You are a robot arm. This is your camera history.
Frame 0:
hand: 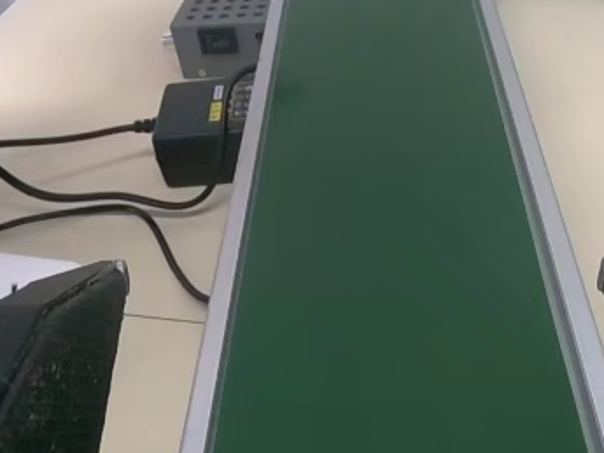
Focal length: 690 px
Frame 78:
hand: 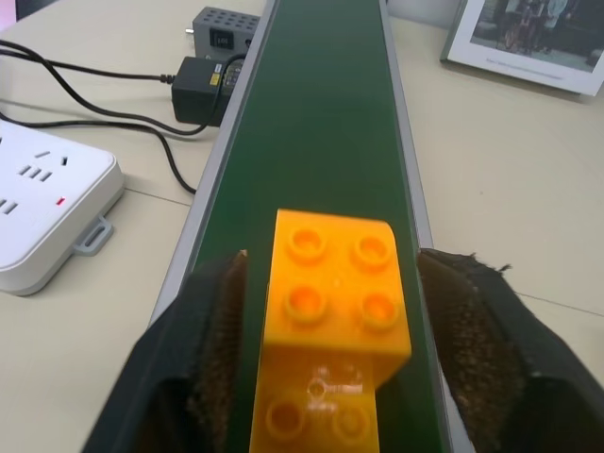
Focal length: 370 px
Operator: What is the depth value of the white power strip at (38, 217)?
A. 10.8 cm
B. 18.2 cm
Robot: B
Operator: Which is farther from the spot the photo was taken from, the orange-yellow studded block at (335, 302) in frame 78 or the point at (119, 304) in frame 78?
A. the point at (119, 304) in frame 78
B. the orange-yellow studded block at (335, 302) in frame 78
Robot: A
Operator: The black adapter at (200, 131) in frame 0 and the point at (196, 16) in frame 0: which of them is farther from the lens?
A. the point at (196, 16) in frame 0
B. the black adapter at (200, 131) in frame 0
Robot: A
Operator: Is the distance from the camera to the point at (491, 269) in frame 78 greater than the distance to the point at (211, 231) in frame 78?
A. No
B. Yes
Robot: A
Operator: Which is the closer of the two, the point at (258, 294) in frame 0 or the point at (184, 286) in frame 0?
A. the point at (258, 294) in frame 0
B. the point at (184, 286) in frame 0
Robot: A
